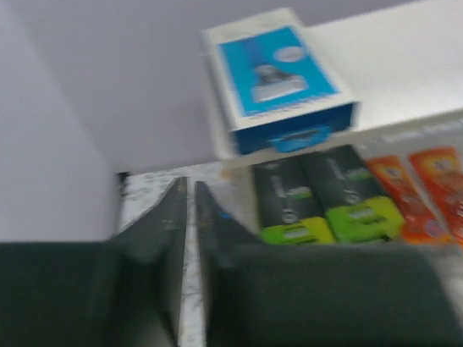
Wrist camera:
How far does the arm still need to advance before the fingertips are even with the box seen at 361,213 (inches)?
Around 6.3 inches forward.

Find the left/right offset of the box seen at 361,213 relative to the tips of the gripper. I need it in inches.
For the box seen at 361,213: 10.0 inches right.

